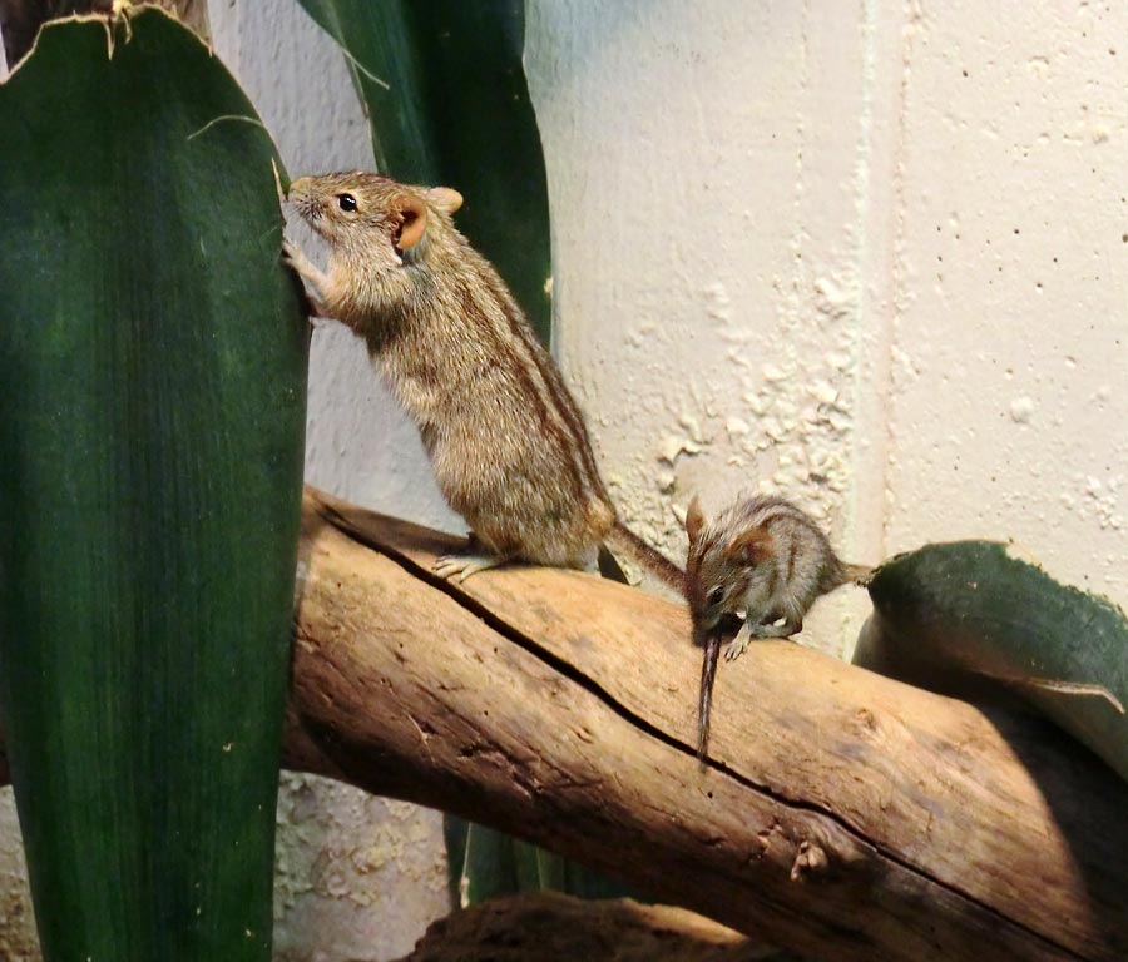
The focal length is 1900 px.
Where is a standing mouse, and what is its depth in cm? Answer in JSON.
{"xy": [465, 375], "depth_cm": 39.4}
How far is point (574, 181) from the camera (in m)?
0.461
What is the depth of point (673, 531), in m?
0.468
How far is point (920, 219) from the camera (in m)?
0.436
